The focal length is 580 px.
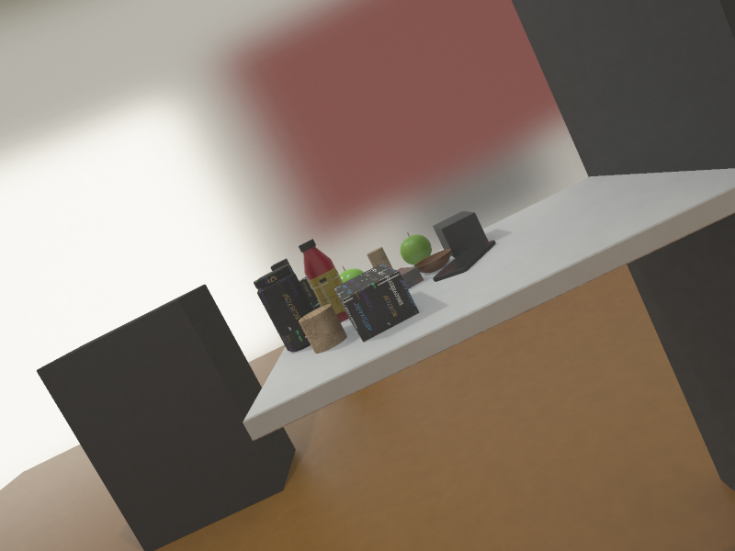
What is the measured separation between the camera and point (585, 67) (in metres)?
1.031

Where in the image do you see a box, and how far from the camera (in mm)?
(376, 300), 816 mm

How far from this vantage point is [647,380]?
1.941m

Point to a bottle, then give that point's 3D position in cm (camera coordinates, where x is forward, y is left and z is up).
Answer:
(322,277), at (102.4, 7.9, -0.4)

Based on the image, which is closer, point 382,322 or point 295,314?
point 382,322

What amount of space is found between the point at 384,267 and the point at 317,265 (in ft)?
0.512

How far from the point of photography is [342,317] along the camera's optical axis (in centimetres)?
103.4

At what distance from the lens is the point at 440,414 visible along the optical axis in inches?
97.06

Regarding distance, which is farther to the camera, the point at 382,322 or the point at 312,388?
the point at 382,322

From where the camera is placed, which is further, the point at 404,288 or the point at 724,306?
the point at 724,306

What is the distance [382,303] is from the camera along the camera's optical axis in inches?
32.18

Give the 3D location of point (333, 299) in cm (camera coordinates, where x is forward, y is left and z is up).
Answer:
(103.0, 6.0, -4.4)

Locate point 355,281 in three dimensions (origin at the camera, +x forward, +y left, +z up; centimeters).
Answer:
(92.9, 2.0, -1.0)

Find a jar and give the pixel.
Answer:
(285,305)

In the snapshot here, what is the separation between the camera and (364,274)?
37.83 inches

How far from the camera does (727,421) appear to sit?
117.2 centimetres

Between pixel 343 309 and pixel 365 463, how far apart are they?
1511 mm

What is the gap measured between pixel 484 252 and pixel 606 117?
1.117ft

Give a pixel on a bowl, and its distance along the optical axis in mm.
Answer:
(435,264), 1049 mm

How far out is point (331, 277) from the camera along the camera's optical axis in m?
1.029

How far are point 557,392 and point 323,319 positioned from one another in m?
1.548
